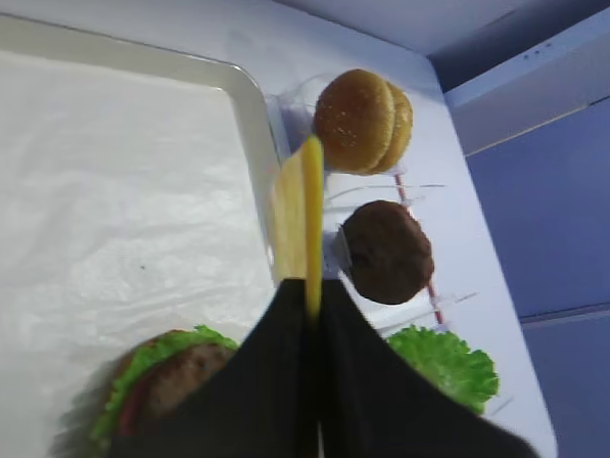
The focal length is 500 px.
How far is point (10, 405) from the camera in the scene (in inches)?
10.14

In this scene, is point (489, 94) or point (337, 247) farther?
point (489, 94)

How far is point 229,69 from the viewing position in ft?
1.35

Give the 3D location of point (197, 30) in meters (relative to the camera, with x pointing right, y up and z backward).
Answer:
(-0.093, 0.172, -0.426)

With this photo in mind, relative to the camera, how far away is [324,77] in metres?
0.54

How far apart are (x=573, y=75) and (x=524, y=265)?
46.9cm

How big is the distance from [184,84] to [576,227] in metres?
0.89

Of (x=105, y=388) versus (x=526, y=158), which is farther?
(x=526, y=158)

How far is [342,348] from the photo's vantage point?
0.282ft

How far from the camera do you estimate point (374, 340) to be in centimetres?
8.8

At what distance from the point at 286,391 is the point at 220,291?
0.30 metres

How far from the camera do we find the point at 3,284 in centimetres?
27.1

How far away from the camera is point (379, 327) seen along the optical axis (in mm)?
478

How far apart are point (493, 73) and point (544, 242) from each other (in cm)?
48.7

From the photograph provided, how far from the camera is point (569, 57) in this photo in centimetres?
66.1

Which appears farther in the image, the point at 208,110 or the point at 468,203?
the point at 468,203

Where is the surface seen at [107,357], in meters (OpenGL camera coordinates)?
(-0.114, -0.074, -0.296)
